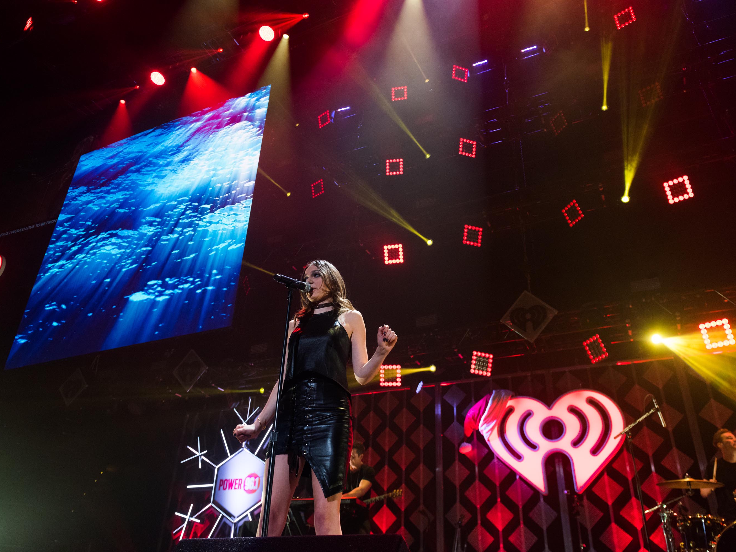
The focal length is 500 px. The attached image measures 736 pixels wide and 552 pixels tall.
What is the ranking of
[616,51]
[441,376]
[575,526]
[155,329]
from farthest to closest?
[441,376] → [575,526] → [616,51] → [155,329]

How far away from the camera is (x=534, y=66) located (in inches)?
229

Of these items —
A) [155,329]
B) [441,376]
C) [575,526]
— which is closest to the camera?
[155,329]

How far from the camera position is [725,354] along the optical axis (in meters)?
6.42

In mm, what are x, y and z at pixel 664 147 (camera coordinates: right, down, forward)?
(3594, -1564, 6061)

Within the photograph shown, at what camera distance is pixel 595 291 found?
255 inches

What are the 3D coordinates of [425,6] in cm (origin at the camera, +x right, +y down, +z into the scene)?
(63, -296, 552)

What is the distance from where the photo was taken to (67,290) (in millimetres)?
5170

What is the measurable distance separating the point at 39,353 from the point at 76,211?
1.66 metres

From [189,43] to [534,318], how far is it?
17.8 ft

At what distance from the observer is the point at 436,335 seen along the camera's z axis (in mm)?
6900

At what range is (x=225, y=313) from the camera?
4196mm

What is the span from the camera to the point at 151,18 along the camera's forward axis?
588 cm

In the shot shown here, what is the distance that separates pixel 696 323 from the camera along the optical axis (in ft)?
18.6

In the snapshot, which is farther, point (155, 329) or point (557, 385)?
point (557, 385)

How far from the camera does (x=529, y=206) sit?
5.92m

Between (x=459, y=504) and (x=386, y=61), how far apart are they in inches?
230

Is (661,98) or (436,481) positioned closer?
(661,98)

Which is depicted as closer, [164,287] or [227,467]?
[164,287]

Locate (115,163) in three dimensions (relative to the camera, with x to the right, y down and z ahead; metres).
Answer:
(-2.92, -1.30, 5.81)

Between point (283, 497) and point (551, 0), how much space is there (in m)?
5.23

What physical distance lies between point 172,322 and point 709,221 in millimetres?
6226

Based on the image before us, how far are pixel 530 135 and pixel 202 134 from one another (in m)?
4.02
